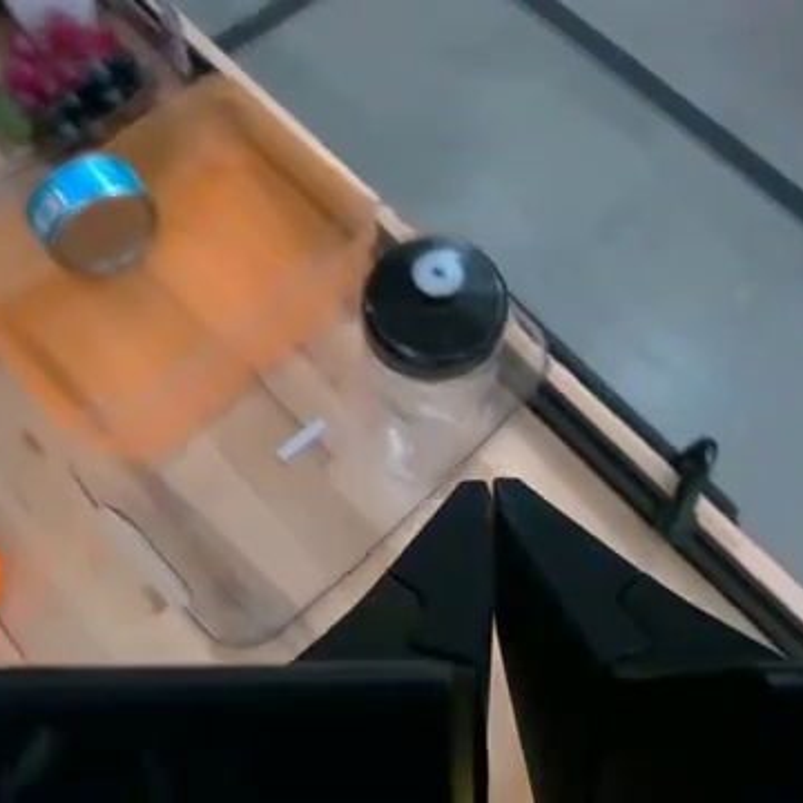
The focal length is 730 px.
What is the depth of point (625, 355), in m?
1.517
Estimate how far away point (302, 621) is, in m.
0.472
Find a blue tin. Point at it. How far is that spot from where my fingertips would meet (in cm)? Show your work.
Where the fingertips would meet: at (502, 519), depth ≈ 10.9 cm
Blue tin: at (88, 208), depth ≈ 48.7 cm
Forward = object depth - fingertip depth = 48.7 - 10.9 = 37.8 cm
Right of the fingertips ≈ -24.3 cm
Down from the fingertips ≈ -14.4 cm
Straight-line distance = √(forward² + right² + down²) = √(37.8² + (-24.3)² + (-14.4)²) = 47.2 cm
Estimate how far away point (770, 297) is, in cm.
158.3
